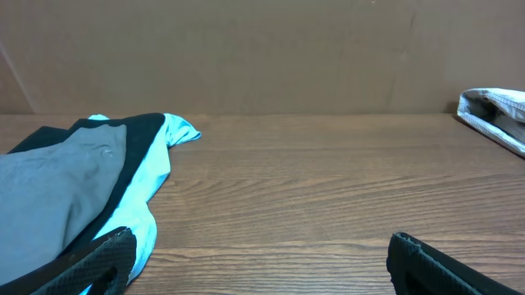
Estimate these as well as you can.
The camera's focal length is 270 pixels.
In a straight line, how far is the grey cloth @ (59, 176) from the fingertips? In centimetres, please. 32.1
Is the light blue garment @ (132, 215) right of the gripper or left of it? left
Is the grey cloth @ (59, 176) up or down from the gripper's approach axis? down
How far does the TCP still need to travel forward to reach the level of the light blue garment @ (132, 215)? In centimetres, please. 17.8
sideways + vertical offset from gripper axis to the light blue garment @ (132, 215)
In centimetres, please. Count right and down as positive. [-15.7, 14.0]
